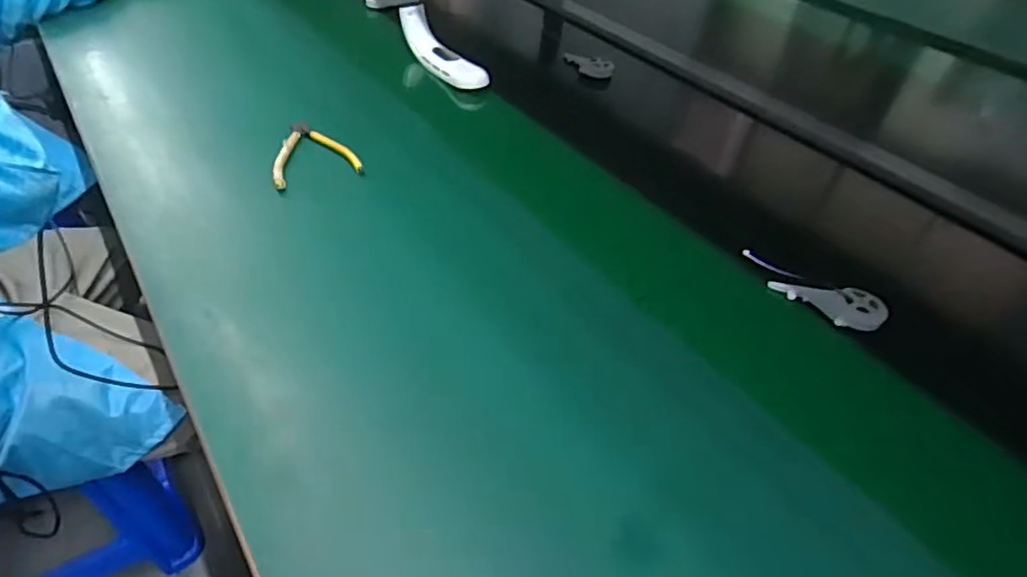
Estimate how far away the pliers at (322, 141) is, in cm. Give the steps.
Opposite edges: (272, 165), (363, 165)
Physical span across the line of sight ≈ 11.2 cm
Apparent span = 363 − 272 = 91 px
Focal length ≈ 600 px
Distance = focal length × physical span / apparent span = 600 × 11.2 / 91 = 73.8 cm
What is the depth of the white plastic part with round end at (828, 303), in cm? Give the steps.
Opposite edges: (767, 286), (889, 312)
Physical span across the line of sight ≈ 11.7 cm
Apparent span = √((889 − 767)² + (312 − 286)²) = 125 px
Distance = focal length × physical span / apparent span = 600 × 11.7 / 125 = 56.2 cm
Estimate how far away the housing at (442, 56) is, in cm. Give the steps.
Opposite edges: (398, 8), (478, 90)
Physical span across the line of sight ≈ 17.2 cm
Apparent span = √((478 − 398)² + (90 − 8)²) = 115 px
Distance = focal length × physical span / apparent span = 600 × 17.2 / 115 = 89.7 cm
